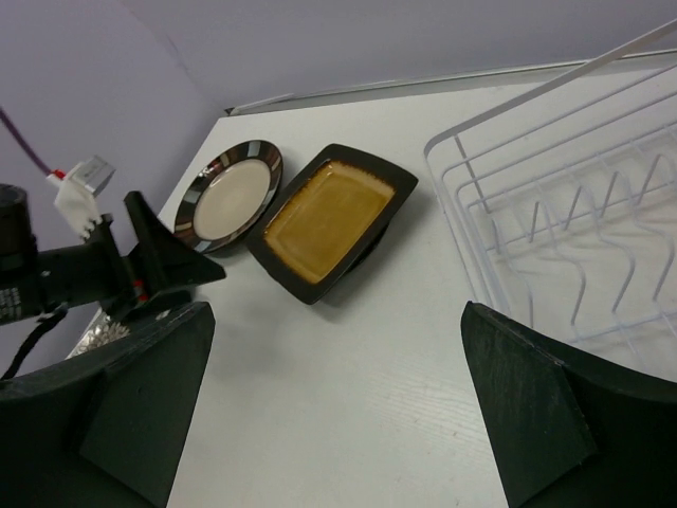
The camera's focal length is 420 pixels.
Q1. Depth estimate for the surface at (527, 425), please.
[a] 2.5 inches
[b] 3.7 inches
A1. [b]

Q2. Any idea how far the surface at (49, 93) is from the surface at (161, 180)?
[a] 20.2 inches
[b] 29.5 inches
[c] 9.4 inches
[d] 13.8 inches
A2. [c]

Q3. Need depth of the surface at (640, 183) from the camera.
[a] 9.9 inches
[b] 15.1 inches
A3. [b]

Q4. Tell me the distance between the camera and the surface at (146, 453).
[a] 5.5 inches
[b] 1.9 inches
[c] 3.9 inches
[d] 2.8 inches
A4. [c]

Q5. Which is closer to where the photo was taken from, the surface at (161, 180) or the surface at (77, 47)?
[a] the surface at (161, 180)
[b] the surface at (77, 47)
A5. [b]

